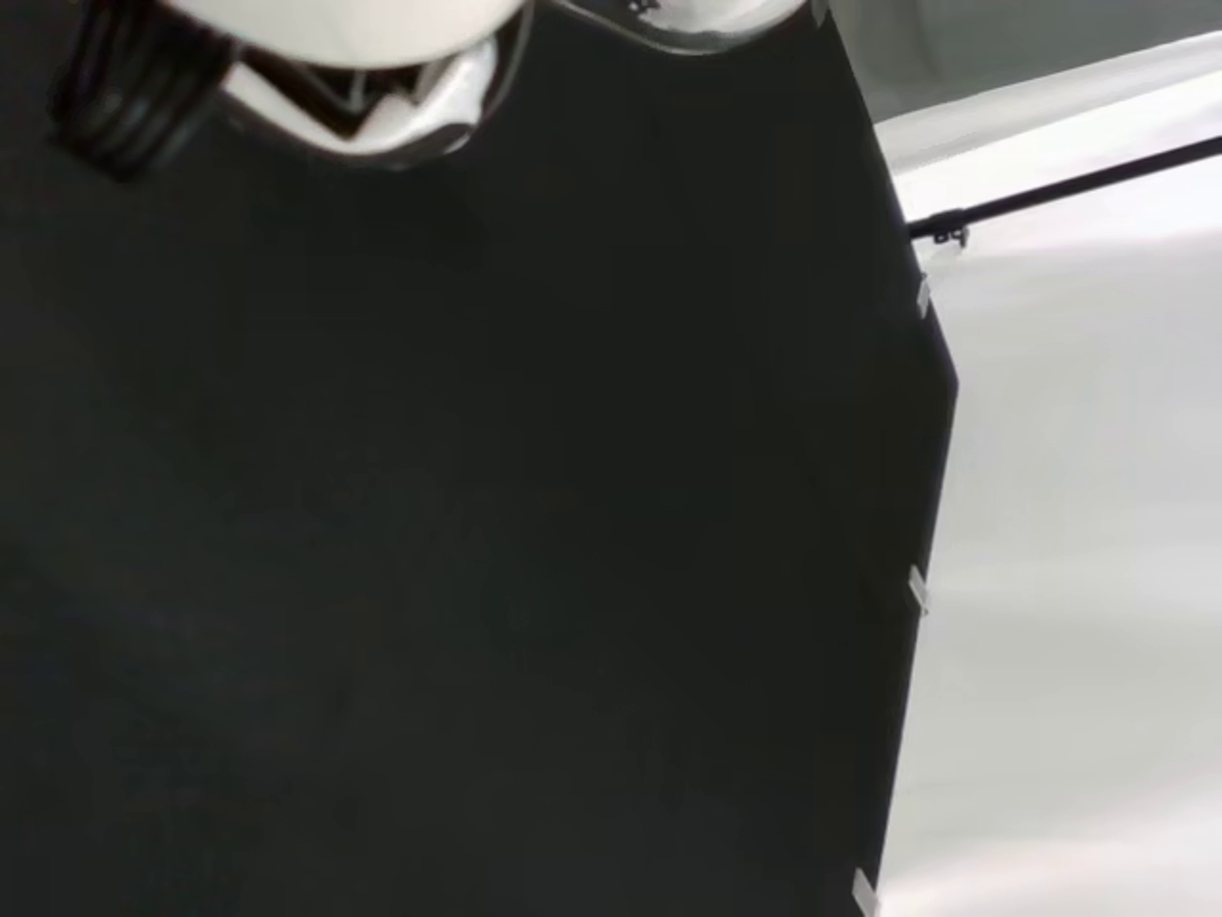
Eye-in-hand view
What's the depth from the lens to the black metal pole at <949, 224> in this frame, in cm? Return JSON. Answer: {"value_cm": 126.1}
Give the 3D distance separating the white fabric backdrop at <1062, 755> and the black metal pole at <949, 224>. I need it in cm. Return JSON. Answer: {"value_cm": 66.3}
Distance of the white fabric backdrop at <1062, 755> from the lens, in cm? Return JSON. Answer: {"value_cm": 77.8}
